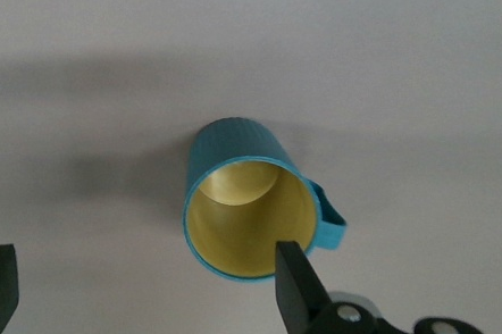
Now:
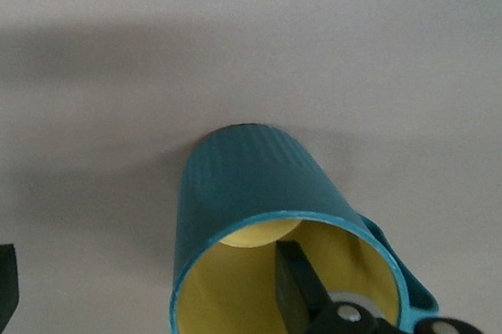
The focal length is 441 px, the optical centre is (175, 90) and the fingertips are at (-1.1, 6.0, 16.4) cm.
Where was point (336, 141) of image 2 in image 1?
[295, 130]
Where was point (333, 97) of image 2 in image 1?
[292, 100]
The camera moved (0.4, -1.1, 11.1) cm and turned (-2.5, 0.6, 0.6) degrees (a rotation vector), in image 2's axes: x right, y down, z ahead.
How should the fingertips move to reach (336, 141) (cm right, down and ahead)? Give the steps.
Same point in image 1: (295, 130)
Lens distortion: small
With the camera's turn undone = (295, 130) rotated by (2.5, -0.6, -0.6) degrees = (290, 109)
Disparity in x = 290 - 336 = -46 px
Pixels from centre = 290 - 175 = 115 px
Depth = (focal length * move right - pixels from centre * move ahead) / disparity = (441 * 0.4 - 115 * 11.1) / (-46) = (176.4 - 1276.5) / (-46) = -1100.1 / (-46) = 23.9 cm
Right of the camera = (x - centre x) * depth / focal length = (336 - 175) * 23.9 / 441 = 8.7 cm
Down from the camera = (y - centre y) * depth / focal length = (141 - 90) * 23.9 / 441 = 2.8 cm
From the fingertips = (right, down, depth) - fingertips = (8.7, 2.8, 23.9) - (-1.1, 6.0, 16.4) = (9.8, -3.2, 7.5) cm
Between the fingers? no
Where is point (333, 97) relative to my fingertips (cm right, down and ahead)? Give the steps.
Same point in image 1: (292, 100)
Lens distortion: small
With the camera's turn undone = (292, 100) rotated by (2.5, -0.6, -0.6) degrees = (287, 80)
Disparity in x = 287 - 333 = -46 px
Pixels from centre = 287 - 175 = 112 px
Depth = (focal length * move right - pixels from centre * move ahead) / disparity = (441 * 0.4 - 112 * 11.1) / (-46) = (176.4 - 1243.2) / (-46) = -1066.8 / (-46) = 23.2 cm
Right of the camera = (x - centre x) * depth / focal length = (333 - 175) * 23.2 / 441 = 8.3 cm
Down from the camera = (y - centre y) * depth / focal length = (97 - 90) * 23.2 / 441 = 0.4 cm
From the fingertips = (right, down, depth) - fingertips = (8.3, 0.4, 23.2) - (-1.1, 6.0, 16.4) = (9.4, -5.6, 6.8) cm
Between the fingers? no
